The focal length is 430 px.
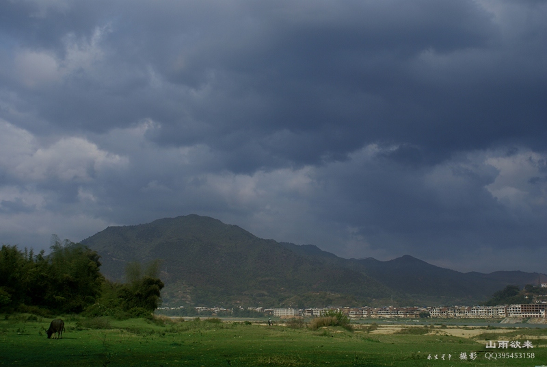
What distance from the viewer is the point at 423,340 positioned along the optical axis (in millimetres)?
35562

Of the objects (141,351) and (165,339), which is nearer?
(141,351)

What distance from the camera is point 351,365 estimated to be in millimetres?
15867

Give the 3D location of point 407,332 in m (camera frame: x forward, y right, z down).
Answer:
(51.97, 16.23, 18.06)

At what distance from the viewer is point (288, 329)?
40.6m

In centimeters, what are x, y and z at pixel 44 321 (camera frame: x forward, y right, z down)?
(3347, -1788, 1077)

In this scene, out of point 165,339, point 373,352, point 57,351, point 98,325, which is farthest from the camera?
point 98,325

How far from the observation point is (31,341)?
21.1m

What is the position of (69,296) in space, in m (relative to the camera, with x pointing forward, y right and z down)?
(44.25, -21.10, 11.63)

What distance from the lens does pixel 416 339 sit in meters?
37.9

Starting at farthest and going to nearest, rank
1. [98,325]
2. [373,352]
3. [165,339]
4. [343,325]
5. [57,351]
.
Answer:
1. [343,325]
2. [98,325]
3. [165,339]
4. [373,352]
5. [57,351]

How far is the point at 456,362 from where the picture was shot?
17578mm

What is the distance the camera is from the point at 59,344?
20.2 metres

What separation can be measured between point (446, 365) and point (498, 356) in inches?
171

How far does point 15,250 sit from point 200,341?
24.1 metres

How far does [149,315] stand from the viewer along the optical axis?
48.0 metres

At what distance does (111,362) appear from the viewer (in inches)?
592

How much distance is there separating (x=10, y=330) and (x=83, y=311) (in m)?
20.6

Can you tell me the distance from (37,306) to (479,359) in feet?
125

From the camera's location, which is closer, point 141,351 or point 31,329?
point 141,351

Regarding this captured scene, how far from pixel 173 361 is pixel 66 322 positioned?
877 inches

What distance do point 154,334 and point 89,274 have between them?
2074cm
